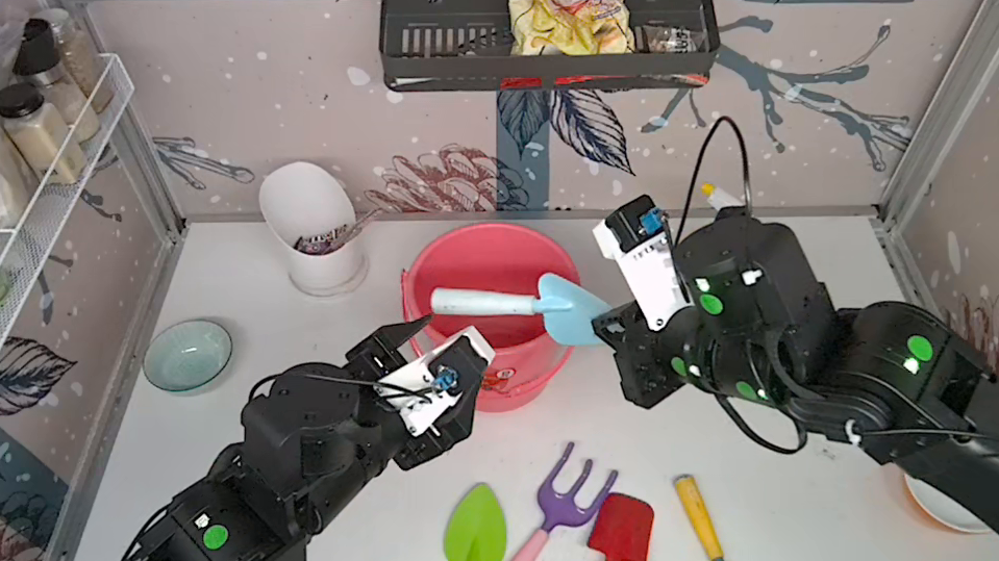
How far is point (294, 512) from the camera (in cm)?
49.9
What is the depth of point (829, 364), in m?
0.445
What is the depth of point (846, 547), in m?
0.891
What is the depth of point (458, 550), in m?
0.889
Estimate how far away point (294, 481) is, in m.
0.494
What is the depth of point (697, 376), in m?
0.528
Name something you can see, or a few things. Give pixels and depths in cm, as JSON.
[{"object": "purple toy rake pink handle", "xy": [554, 512], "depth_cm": 91.3}, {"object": "red toy spade wooden handle", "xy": [621, 532], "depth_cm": 87.3}]
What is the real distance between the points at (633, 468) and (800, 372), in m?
0.548
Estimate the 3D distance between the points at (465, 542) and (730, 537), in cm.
31.5
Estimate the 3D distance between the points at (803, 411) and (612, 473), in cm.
52.1
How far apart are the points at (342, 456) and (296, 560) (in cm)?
7.9
